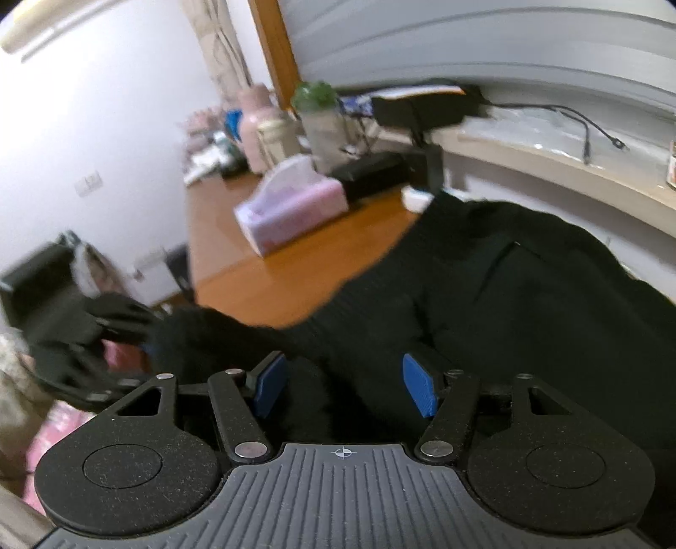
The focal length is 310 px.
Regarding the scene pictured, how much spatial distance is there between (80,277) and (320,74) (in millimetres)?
1591

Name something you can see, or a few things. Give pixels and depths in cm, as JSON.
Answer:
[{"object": "potted plant", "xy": [317, 101], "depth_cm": 52.9}, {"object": "dark cloth", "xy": [507, 296], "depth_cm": 23.8}, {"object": "pink tissue box", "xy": [292, 203], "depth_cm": 44.8}]

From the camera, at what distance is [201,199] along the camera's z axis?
0.811m

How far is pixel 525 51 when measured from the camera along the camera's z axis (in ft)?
0.910

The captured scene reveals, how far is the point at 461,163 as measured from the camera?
0.427 m

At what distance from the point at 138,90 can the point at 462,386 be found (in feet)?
6.209

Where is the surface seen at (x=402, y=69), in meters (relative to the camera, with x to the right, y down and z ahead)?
(0.108, -0.414, 0.500)

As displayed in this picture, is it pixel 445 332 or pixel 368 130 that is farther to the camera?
pixel 368 130

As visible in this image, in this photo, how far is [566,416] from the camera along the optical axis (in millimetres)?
61

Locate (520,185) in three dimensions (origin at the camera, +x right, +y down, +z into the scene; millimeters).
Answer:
(229, -130, 356)

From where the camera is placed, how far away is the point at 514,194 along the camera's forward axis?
1.223ft

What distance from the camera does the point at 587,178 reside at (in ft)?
0.749

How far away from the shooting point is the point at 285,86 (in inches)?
35.17

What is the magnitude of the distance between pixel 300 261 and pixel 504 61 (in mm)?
408

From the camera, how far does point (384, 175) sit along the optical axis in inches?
19.98

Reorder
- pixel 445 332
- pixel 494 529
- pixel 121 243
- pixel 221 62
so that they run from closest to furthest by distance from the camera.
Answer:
pixel 494 529
pixel 445 332
pixel 221 62
pixel 121 243

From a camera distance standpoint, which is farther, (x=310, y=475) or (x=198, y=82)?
(x=198, y=82)

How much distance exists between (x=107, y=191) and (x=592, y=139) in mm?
2003
